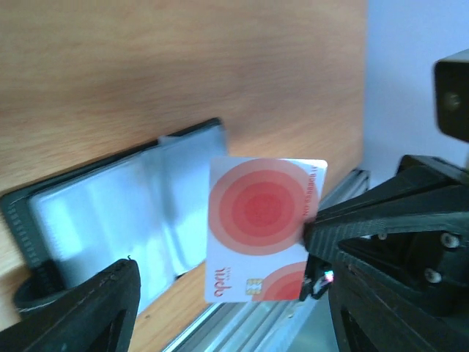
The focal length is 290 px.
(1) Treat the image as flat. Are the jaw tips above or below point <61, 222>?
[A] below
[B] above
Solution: A
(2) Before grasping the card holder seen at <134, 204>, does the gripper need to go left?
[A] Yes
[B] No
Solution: A
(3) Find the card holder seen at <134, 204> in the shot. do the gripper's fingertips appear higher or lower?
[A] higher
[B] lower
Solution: B
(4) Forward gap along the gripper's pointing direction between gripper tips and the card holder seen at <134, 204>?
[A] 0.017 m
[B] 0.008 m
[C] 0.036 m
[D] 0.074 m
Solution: D
